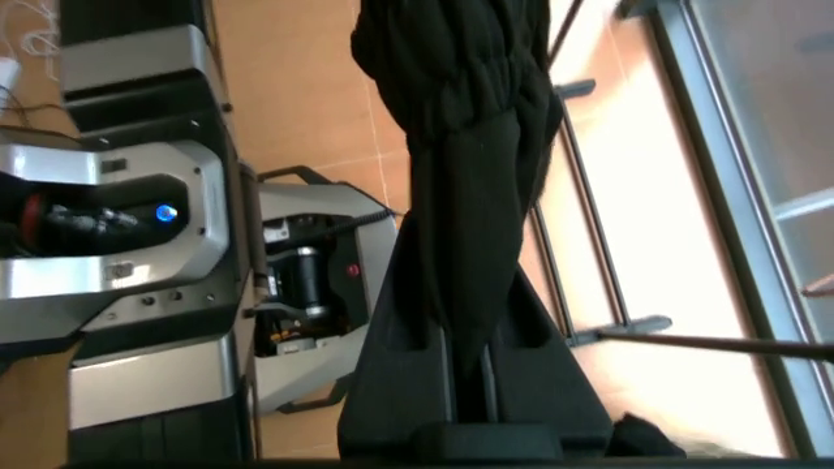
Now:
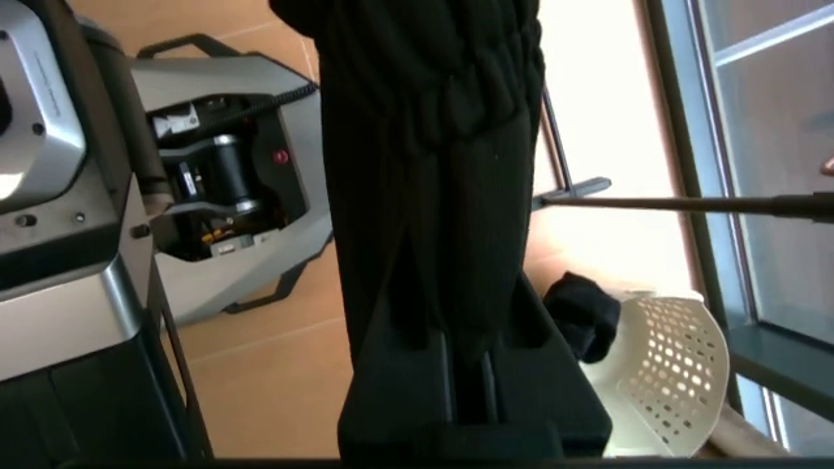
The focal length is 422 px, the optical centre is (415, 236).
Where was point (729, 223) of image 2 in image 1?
[814, 374]
